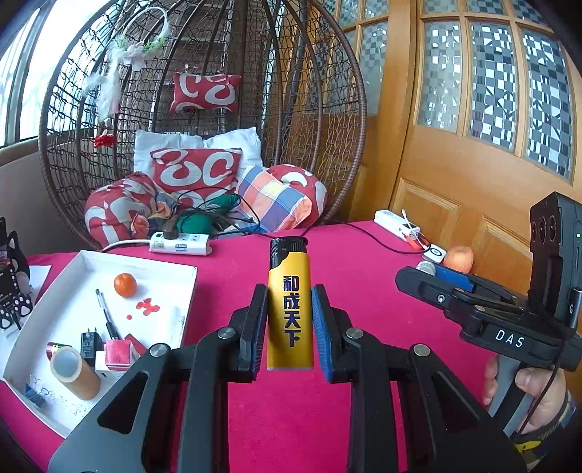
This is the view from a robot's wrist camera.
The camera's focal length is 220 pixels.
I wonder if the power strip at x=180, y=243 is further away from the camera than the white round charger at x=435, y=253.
nope
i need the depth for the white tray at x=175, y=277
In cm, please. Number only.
33.8
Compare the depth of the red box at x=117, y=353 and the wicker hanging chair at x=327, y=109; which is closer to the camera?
red box
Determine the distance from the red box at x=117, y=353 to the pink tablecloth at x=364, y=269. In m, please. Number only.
0.468
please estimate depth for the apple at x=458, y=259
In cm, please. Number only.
44.0
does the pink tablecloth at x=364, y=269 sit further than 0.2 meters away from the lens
yep
